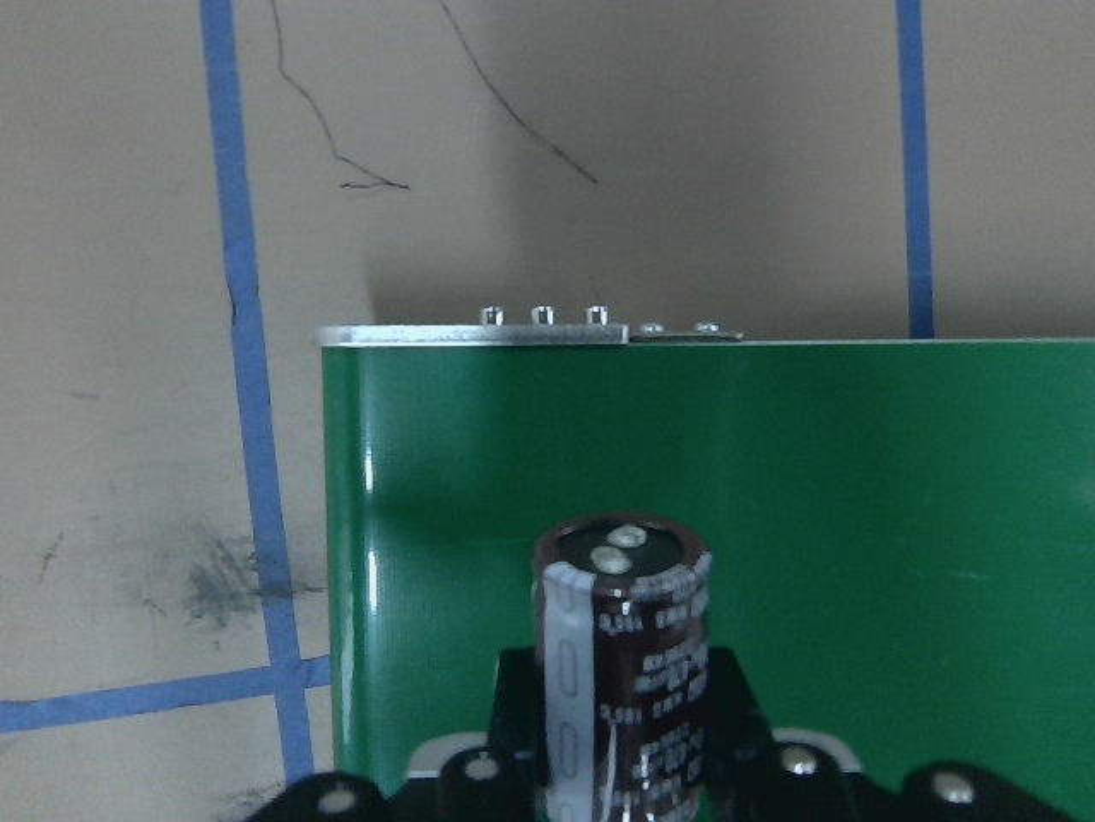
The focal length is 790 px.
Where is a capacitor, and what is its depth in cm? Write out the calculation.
Location: (623, 660)
Endpoints: (536, 667), (709, 667)
Size in pixels = 709 − 536 = 173 px
Actual size ≈ 3.0 cm
Depth = focal length × actual size / size in pixels = 790 × 3.0 / 173 = 13.7 cm
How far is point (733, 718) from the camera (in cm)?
12.9
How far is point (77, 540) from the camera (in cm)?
26.3
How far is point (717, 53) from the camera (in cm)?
28.4
